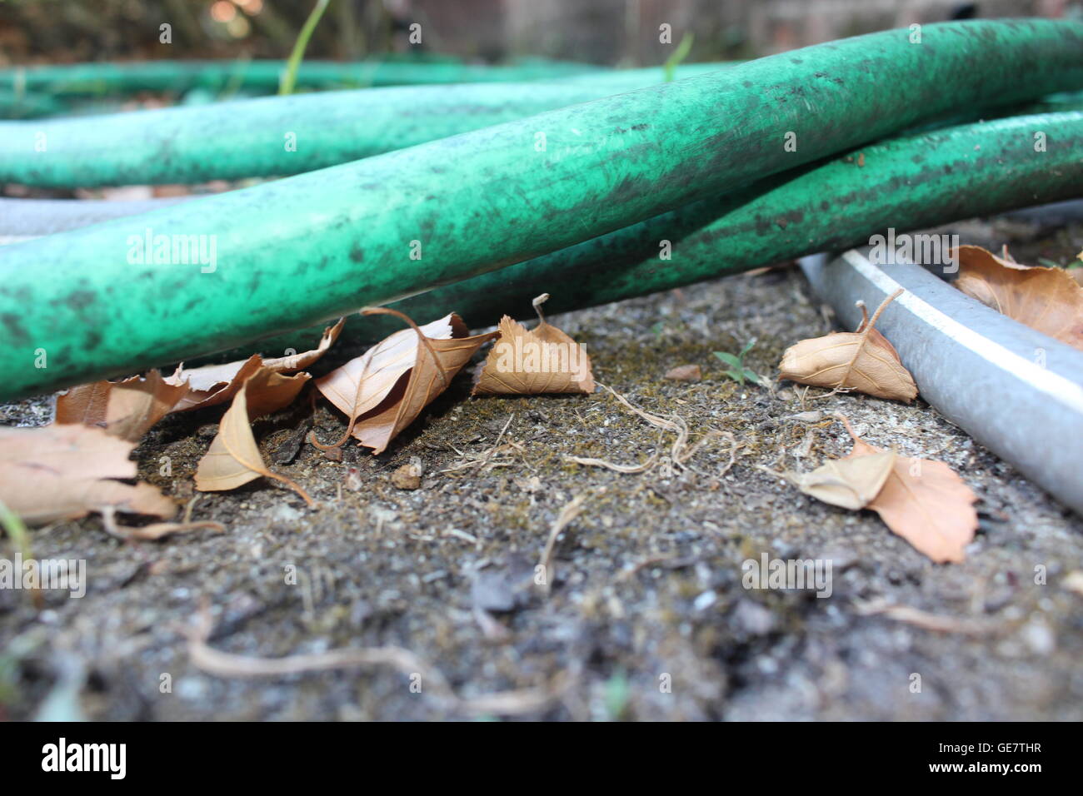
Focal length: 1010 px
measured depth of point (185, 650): 0.147 m
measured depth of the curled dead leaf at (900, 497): 0.166 m
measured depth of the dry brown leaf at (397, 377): 0.186 m
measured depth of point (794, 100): 0.195 m
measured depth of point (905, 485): 0.167 m
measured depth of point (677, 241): 0.210 m
